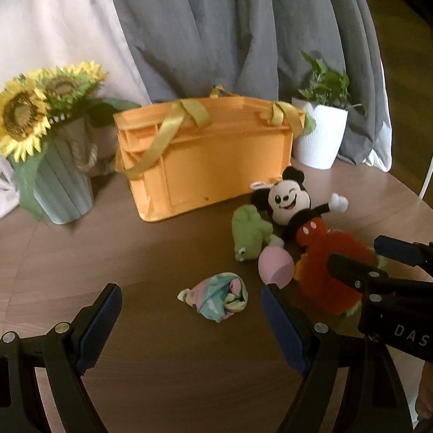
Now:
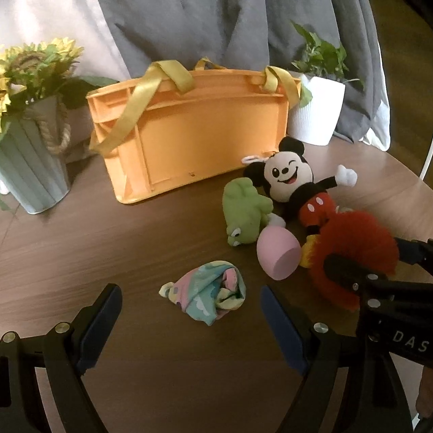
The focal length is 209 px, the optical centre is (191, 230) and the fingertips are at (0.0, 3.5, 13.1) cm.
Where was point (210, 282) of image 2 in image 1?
[220, 288]
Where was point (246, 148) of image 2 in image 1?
[254, 175]
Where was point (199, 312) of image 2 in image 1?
[210, 312]
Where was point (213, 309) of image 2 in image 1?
[222, 309]
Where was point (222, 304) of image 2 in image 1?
[228, 305]
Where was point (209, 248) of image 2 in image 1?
[219, 262]
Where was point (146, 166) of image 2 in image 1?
[168, 190]
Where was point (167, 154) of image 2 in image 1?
[186, 180]
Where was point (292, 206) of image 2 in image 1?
[291, 229]
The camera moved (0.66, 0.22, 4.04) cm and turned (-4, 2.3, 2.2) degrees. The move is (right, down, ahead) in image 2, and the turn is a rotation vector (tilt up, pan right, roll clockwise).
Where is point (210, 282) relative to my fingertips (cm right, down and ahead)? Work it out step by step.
Same point in image 1: (220, 288)
Lens distortion: too large to triangulate
Estimated depth ~ 12.8 cm
Right of the camera = (x - centre x) * depth / focal length = (210 - 191) * 12.8 / 209 = 1.2 cm
Down from the camera = (y - centre y) * depth / focal length = (282 - 230) * 12.8 / 209 = 3.2 cm
Offset = (right, down, depth) - fingertips = (1.2, 3.2, 12.8) - (0.0, 3.5, 13.1) = (1.2, -0.3, -0.3) cm
Would closing now pinch that exact spot? yes
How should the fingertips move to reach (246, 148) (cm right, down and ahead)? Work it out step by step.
Same point in image 1: (254, 175)
Lens distortion: too large to triangulate
Estimated depth ~ 27.5 cm
Right of the camera ~ 7.8 cm
Down from the camera ~ -11.7 cm
Offset = (right, down, depth) - fingertips = (7.8, -11.7, 27.5) - (0.0, 3.5, 13.1) = (7.8, -15.2, 14.4) cm
Would closing now pinch that exact spot? no
